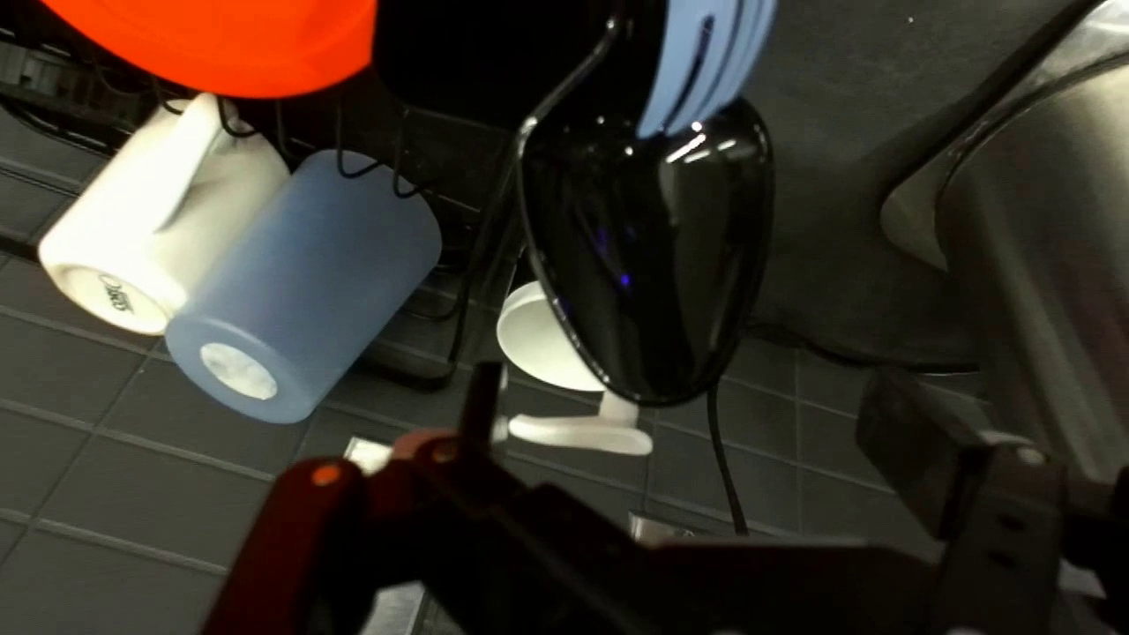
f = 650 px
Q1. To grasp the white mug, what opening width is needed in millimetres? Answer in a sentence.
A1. I'd put it at 68mm.

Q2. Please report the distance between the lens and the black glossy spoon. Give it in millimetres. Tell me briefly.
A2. Looks like 129mm.

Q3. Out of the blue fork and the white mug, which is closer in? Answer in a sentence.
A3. The closer one is the blue fork.

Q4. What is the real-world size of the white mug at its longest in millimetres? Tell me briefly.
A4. Around 116mm long.

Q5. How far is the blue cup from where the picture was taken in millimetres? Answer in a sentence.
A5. That's 292mm.

